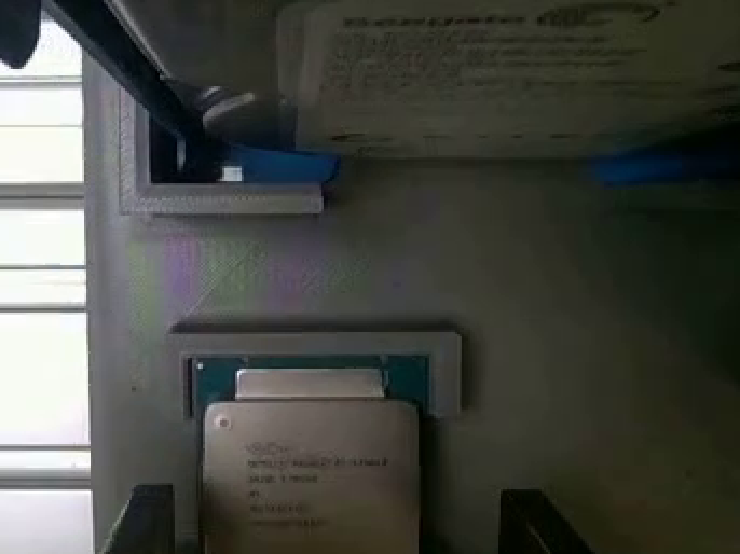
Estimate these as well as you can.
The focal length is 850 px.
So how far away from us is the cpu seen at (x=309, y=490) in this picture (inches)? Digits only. 6.5
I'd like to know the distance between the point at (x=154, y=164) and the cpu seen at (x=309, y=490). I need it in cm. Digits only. 7.1
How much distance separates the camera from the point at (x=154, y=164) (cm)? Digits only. 13.5
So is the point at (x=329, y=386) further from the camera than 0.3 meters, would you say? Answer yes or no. no
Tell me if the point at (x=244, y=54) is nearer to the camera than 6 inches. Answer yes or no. yes
